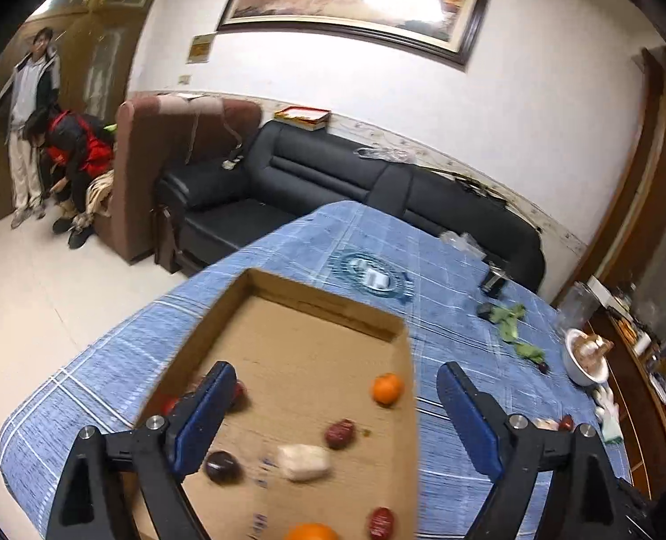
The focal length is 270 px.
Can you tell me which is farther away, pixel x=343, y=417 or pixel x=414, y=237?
Farther: pixel x=414, y=237

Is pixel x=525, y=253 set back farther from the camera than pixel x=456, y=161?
no

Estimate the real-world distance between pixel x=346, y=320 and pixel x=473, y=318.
Around 269 mm, point to point.

